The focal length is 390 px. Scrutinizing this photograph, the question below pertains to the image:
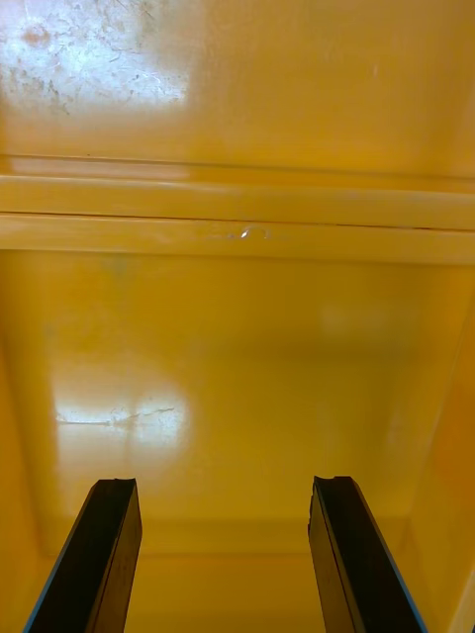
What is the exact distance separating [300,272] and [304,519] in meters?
0.208

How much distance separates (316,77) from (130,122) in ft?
0.326

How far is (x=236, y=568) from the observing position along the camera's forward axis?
318 mm

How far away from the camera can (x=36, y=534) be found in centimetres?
30.5

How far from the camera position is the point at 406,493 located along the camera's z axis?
1.004 feet

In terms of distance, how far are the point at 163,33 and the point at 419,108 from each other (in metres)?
0.138

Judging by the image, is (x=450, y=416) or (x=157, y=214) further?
(x=450, y=416)

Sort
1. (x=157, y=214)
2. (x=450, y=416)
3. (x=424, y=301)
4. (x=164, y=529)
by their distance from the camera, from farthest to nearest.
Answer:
(x=164, y=529) → (x=450, y=416) → (x=424, y=301) → (x=157, y=214)

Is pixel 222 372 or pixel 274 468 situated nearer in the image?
pixel 222 372

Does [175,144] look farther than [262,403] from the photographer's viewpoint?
No

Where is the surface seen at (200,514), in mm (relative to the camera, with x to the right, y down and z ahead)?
(-22, 165, 306)

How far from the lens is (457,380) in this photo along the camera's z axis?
26.3 cm

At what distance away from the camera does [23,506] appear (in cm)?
28.6

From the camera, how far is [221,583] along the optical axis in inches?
12.19

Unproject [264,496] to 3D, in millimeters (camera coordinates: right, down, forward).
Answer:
(29, 147, 302)

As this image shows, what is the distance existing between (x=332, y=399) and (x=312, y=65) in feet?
0.669

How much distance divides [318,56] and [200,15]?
62mm

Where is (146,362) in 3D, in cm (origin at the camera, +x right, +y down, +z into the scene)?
(-5.3, 3.6, 25.5)

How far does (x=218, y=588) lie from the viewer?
307 millimetres

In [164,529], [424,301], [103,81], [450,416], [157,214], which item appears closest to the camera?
[157,214]

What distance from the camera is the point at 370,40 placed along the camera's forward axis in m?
0.194

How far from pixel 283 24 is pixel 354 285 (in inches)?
5.73

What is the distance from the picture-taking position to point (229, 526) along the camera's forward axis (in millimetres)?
312
